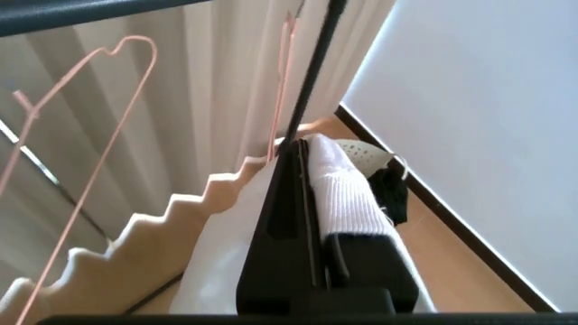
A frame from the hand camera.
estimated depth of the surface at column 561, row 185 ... 1137 millimetres
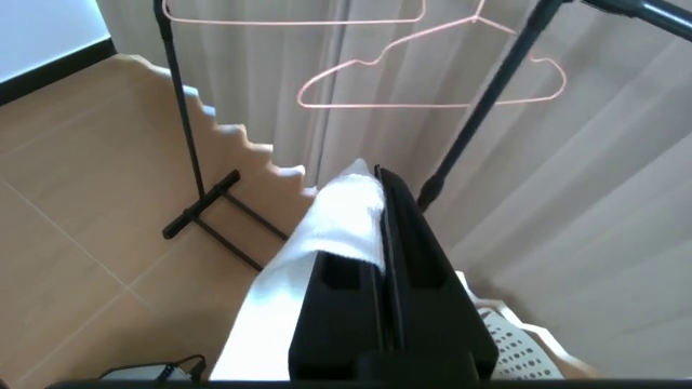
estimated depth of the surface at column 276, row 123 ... 1388 millimetres
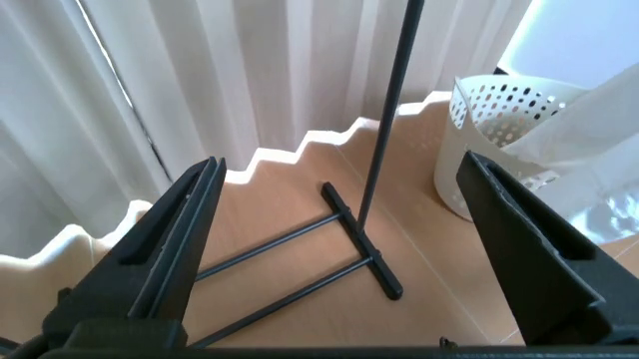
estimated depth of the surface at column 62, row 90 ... 675 millimetres
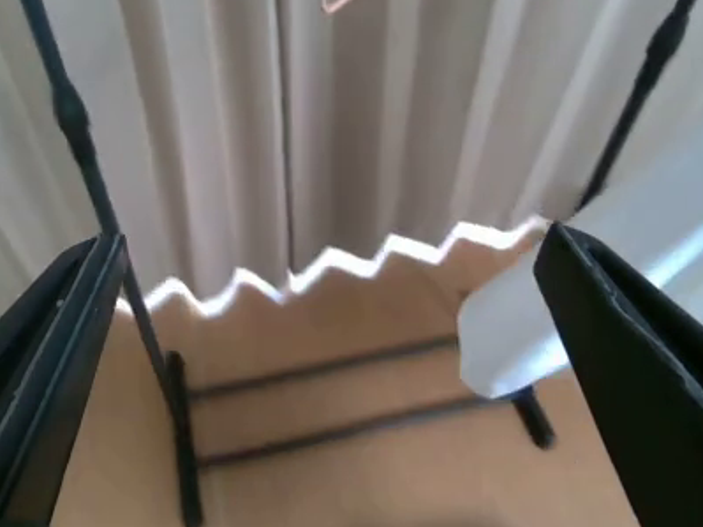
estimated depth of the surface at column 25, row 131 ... 984 millimetres
